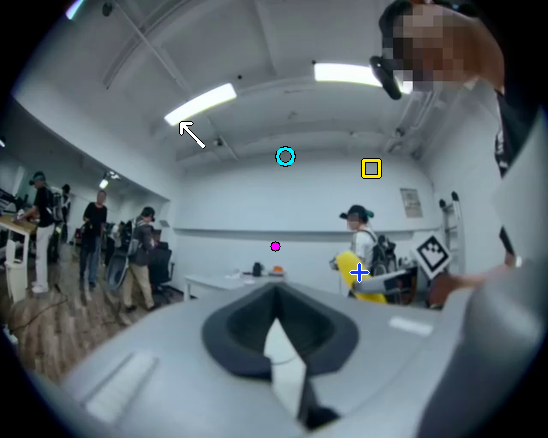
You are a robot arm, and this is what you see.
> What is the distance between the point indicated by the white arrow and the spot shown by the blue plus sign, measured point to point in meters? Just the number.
3.25
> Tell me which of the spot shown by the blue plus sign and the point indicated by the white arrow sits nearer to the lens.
spot shown by the blue plus sign
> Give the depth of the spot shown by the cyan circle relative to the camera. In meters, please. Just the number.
2.40
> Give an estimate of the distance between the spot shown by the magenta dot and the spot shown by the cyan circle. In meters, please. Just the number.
1.74
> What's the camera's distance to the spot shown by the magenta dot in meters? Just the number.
2.07
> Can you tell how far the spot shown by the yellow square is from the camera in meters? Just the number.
1.95
